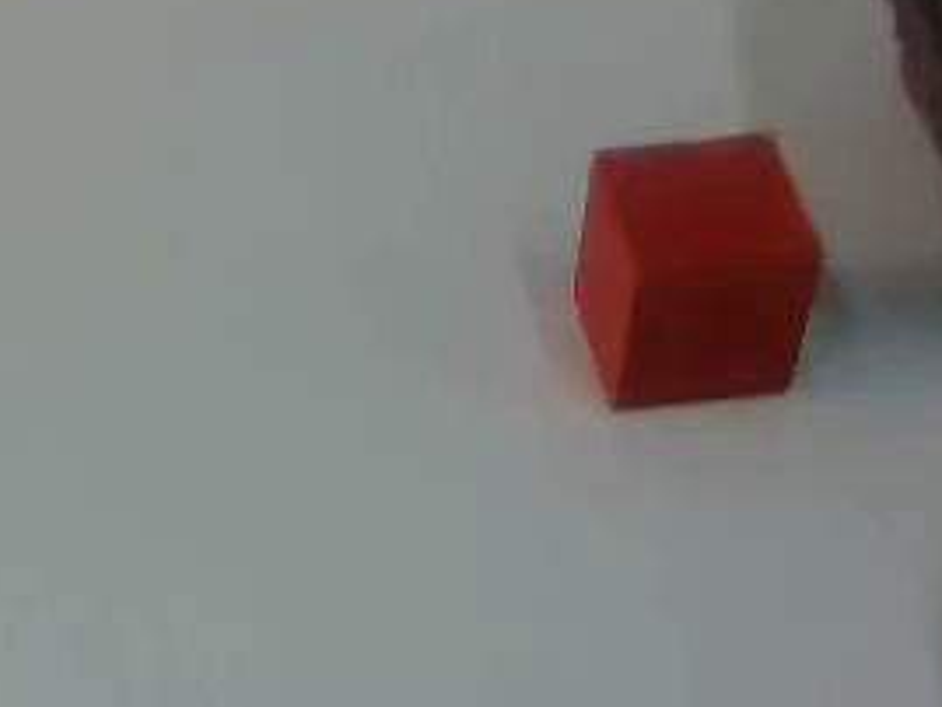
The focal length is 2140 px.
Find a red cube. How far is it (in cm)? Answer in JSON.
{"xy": [698, 257], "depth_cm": 54.3}
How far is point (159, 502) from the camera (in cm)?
56.1
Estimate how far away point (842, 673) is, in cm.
51.7
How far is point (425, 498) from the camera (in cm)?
55.9
